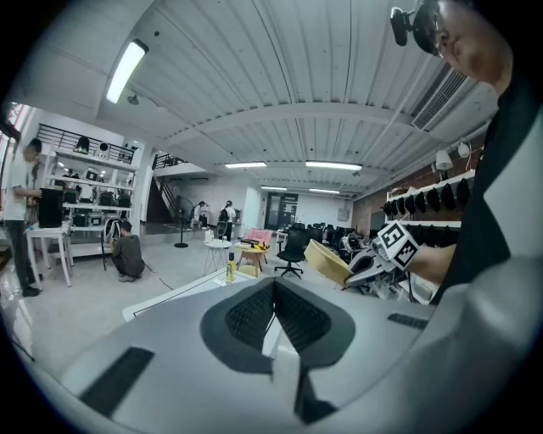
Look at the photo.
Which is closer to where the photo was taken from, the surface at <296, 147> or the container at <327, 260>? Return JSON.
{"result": "container at <327, 260>"}

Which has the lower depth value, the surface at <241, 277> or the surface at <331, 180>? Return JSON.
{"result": "surface at <241, 277>"}

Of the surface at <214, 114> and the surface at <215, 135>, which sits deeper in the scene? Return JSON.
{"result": "surface at <215, 135>"}

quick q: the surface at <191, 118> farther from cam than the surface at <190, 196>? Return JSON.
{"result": false}

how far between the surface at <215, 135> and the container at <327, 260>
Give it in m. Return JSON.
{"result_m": 3.20}

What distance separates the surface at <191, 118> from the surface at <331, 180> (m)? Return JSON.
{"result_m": 4.77}

